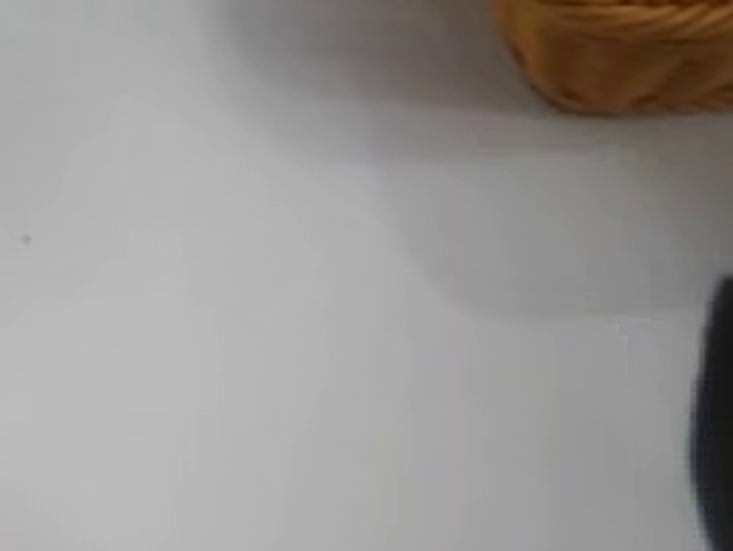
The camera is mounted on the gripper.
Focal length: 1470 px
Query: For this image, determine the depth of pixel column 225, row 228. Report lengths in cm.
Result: Approximately 42.4 cm.
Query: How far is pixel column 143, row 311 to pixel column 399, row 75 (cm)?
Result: Approximately 11.7 cm.
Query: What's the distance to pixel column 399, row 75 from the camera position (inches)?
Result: Approximately 18.2 in.
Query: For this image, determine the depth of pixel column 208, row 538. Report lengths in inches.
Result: Approximately 14.9 in.
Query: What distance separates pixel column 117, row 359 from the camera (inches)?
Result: Approximately 15.7 in.
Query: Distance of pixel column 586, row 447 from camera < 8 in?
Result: No.
